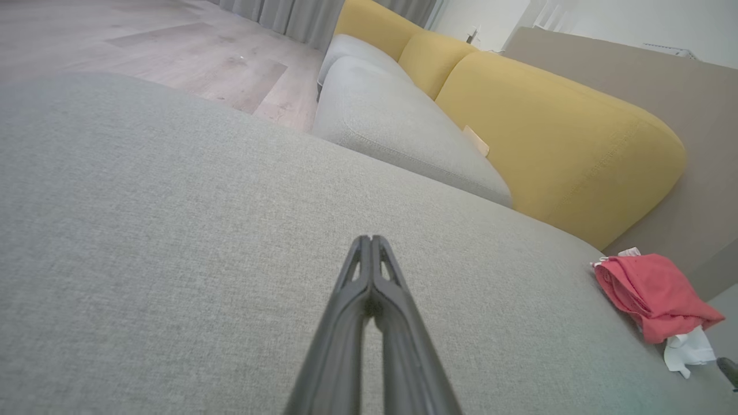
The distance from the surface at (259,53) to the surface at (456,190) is 87 in.
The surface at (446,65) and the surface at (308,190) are 65 in apart.
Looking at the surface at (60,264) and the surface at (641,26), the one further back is the surface at (641,26).
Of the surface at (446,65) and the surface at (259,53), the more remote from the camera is the surface at (259,53).
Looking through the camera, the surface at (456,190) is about 20 in away.
